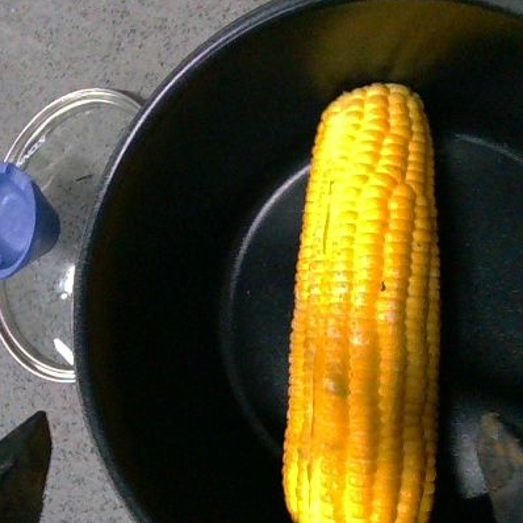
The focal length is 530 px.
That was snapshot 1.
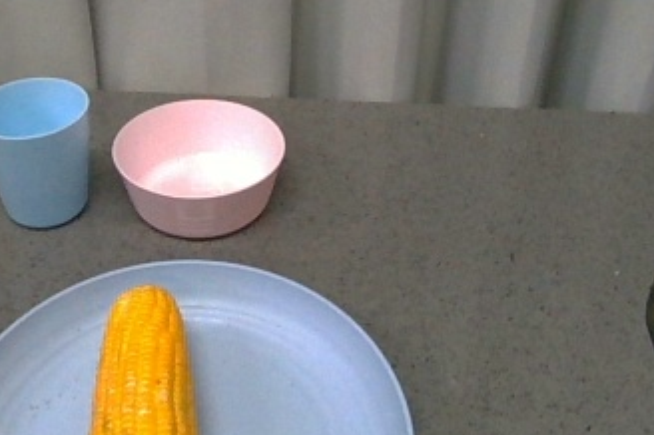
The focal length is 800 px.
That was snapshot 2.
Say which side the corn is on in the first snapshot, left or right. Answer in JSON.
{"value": "right"}
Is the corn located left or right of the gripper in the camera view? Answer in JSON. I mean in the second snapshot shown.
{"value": "left"}
